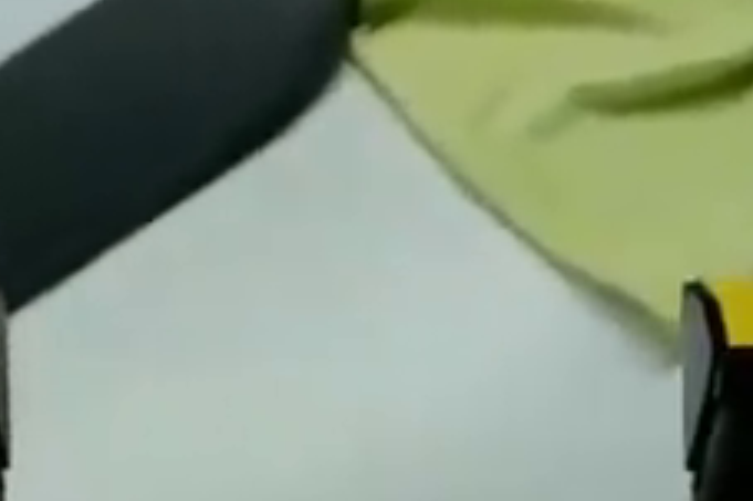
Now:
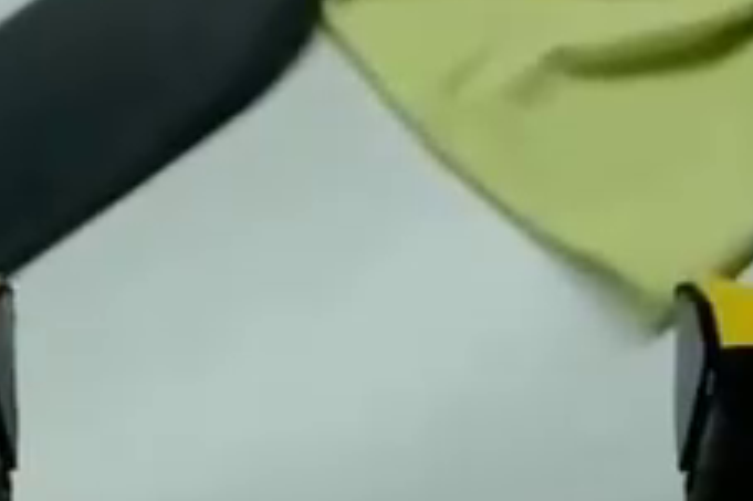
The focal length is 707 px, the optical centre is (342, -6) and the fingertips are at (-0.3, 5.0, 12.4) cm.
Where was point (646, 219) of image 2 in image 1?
[663, 252]
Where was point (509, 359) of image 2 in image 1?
[528, 384]
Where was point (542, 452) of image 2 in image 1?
[558, 472]
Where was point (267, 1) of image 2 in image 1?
[295, 32]
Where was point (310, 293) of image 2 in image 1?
[336, 318]
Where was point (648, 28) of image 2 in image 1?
[668, 65]
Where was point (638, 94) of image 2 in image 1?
[657, 131]
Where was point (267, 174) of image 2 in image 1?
[295, 201]
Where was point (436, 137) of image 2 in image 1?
[461, 169]
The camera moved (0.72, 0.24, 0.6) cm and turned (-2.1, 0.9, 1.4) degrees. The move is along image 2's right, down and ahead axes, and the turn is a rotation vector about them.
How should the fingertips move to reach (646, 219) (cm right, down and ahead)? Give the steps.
In image 1: (663, 252)
Lens distortion: too large to triangulate
Depth ≈ 20.9 cm
Right of the camera ≈ 10.0 cm
Down from the camera ≈ 7.4 cm
From the fingertips = (right, down, depth) - fingertips = (10.0, 7.4, 20.9) - (-0.3, 5.0, 12.4) = (10.3, 2.4, 8.5) cm
Between the fingers? no
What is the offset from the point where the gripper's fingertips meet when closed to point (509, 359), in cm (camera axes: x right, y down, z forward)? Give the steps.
In image 1: (528, 384)
Lens distortion: too large to triangulate
Depth ≈ 17.2 cm
Right of the camera ≈ 4.6 cm
Down from the camera ≈ 10.0 cm
From the fingertips = (right, down, depth) - fingertips = (4.6, 10.0, 17.2) - (-0.3, 5.0, 12.4) = (4.9, 5.0, 4.8) cm
Between the fingers? no
